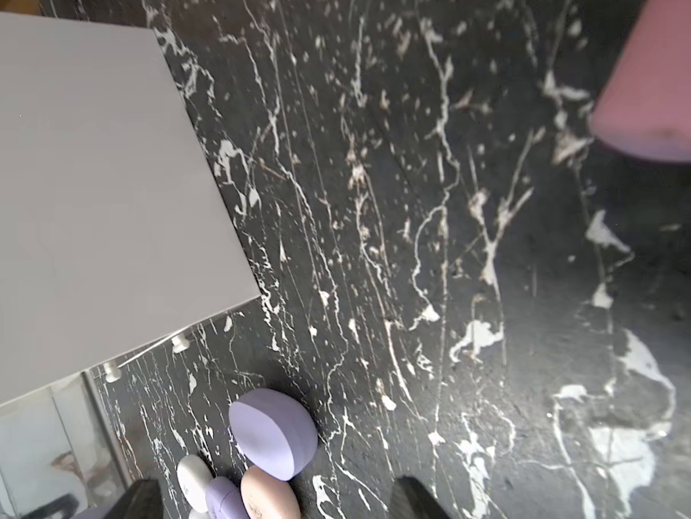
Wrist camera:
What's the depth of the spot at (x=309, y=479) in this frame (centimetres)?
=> Close to 23.5 cm.
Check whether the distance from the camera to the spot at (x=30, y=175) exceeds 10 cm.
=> yes
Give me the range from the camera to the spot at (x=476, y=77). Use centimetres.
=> Approximately 12.8 cm.
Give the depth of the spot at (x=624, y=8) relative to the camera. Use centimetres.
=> The depth is 10.6 cm.
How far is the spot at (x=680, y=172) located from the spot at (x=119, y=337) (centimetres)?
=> Roughly 19.2 cm in a straight line.
